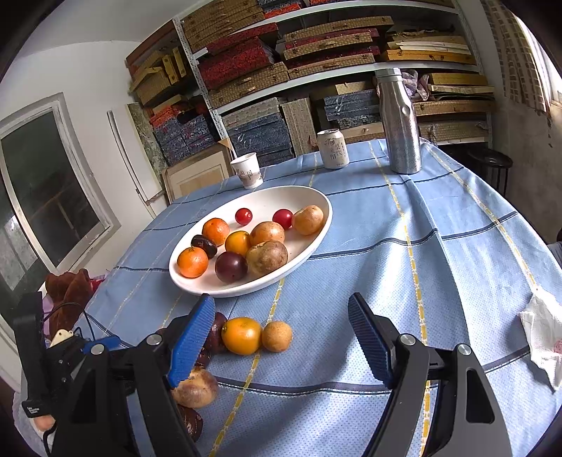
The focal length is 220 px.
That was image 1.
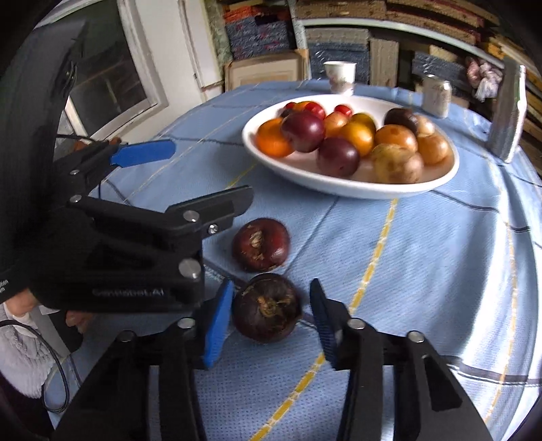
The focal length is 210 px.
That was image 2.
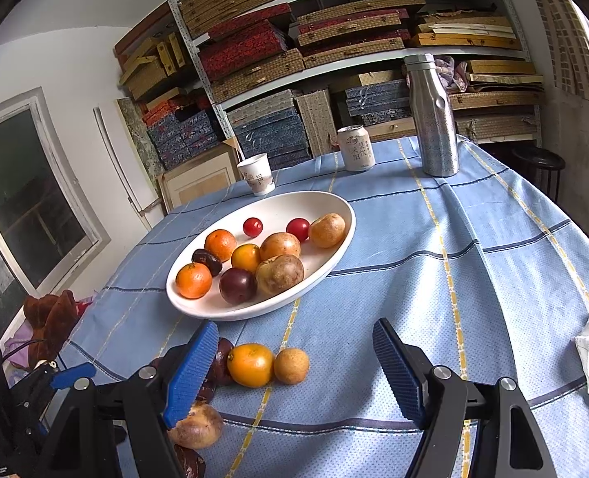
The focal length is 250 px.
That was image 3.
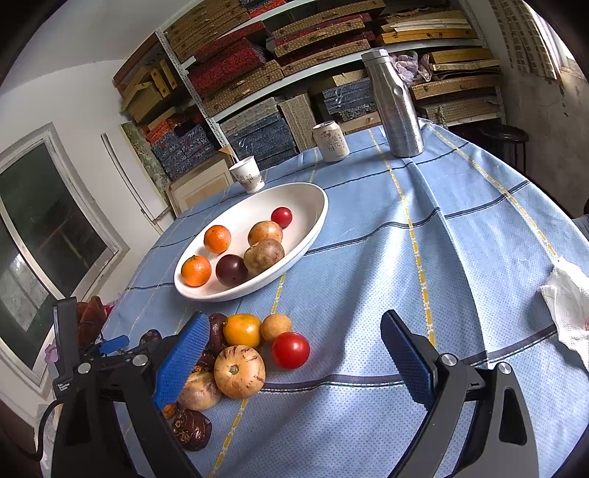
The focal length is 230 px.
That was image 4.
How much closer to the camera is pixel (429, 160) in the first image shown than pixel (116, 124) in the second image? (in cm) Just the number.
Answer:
53.4
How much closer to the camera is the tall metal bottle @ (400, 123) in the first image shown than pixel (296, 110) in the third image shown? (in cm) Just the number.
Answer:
95.8
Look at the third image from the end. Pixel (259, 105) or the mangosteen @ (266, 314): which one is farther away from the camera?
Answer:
pixel (259, 105)
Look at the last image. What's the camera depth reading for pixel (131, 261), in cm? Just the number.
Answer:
121.6
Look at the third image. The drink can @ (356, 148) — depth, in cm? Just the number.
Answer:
45.8
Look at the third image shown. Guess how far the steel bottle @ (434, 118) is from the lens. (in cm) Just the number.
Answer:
32.0
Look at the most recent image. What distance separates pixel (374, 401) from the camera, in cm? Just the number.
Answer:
12.0
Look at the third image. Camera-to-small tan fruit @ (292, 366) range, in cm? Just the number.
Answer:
16.3
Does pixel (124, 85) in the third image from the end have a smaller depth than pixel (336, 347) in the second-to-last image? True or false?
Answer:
False.
